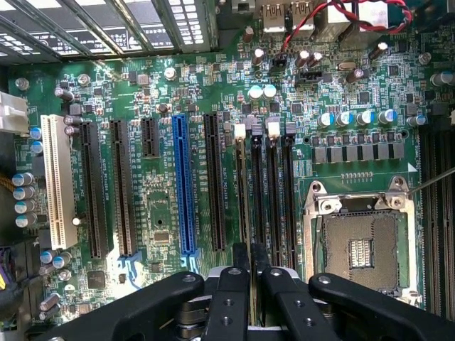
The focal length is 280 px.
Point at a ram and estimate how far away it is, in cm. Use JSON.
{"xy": [247, 205], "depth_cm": 19.0}
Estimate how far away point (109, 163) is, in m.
0.19
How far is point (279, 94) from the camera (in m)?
0.19
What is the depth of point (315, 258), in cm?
19.1
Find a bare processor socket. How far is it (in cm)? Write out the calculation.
Location: (359, 245)
Opposite edges: (306, 243), (415, 239)
Size in the image = sqrt((415 - 306)^2 + (243 - 239)^2) = 109 px
True size ≈ 7.6 cm
Depth = focal length * true size / size in the image = 280 * 7.6 / 109 = 19.5 cm
